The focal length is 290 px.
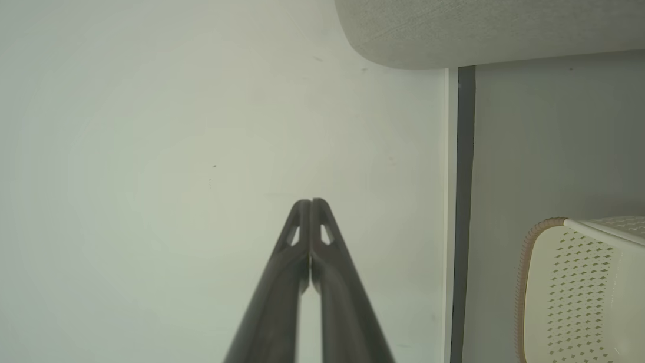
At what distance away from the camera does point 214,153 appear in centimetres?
62.5

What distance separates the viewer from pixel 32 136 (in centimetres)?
55.7

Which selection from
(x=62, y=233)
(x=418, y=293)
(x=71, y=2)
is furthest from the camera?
(x=418, y=293)

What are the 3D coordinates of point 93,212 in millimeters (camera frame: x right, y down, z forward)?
(-496, 67, 612)

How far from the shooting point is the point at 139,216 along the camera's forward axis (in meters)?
0.632

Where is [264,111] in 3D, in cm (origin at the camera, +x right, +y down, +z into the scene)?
(-12.3, -14.8, 61.9)

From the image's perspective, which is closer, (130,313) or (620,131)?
(620,131)

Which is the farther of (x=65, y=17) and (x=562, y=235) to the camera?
(x=65, y=17)

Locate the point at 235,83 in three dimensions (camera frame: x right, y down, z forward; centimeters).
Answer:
(-17.6, -19.8, 59.7)

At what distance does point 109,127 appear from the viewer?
1.899 ft

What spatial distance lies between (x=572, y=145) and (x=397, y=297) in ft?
1.799

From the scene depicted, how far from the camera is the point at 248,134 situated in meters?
0.625

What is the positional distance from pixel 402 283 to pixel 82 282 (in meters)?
0.798

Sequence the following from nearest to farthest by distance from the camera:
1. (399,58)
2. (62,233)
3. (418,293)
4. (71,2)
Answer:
1. (399,58)
2. (71,2)
3. (62,233)
4. (418,293)

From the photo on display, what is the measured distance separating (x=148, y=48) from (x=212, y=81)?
127 millimetres

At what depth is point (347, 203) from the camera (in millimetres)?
701

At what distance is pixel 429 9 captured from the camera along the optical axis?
25.2 centimetres

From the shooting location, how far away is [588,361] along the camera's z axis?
43.1cm

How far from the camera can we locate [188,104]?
1.942 ft

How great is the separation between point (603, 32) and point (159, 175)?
0.689 m

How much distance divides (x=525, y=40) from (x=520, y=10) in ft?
0.132

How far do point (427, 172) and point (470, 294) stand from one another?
1.175ft
